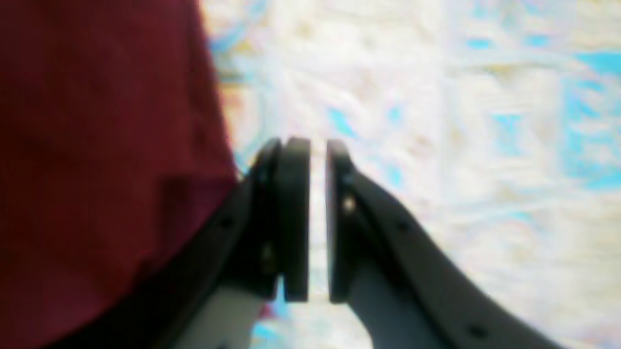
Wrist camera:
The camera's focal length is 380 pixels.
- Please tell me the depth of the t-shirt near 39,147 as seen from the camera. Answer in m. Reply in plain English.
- About 0.144 meters.
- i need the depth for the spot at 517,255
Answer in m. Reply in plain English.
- About 0.228 meters from the camera.
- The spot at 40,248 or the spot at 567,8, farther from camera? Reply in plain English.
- I think the spot at 567,8.
